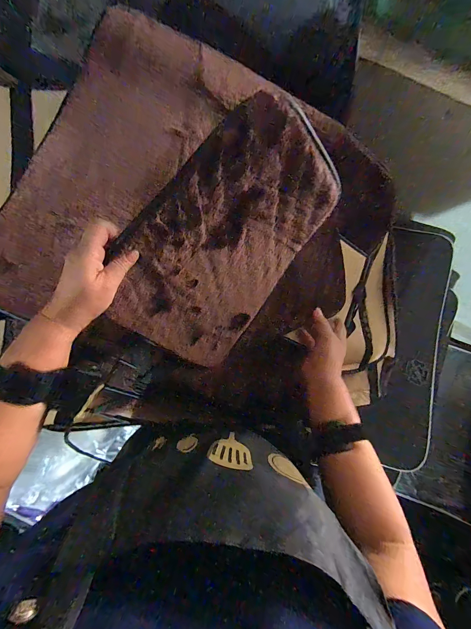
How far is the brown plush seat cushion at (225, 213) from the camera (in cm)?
35.1
